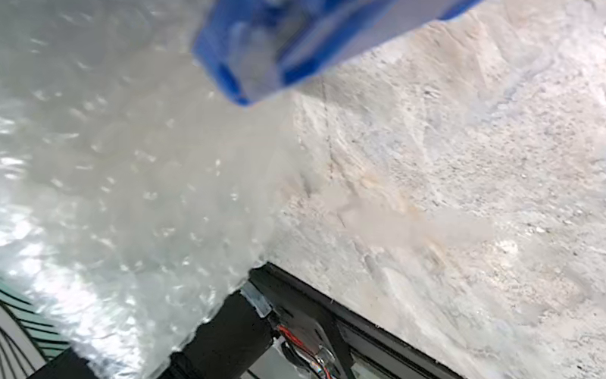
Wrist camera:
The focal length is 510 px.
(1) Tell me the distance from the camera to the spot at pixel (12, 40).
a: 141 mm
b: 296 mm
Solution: a
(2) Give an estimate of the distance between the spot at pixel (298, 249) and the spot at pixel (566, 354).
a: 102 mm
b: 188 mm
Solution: b
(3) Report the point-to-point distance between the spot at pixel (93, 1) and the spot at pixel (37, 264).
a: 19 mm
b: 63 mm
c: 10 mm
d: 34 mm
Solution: b
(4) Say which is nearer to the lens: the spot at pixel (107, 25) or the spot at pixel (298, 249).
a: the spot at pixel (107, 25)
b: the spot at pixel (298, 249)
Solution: a
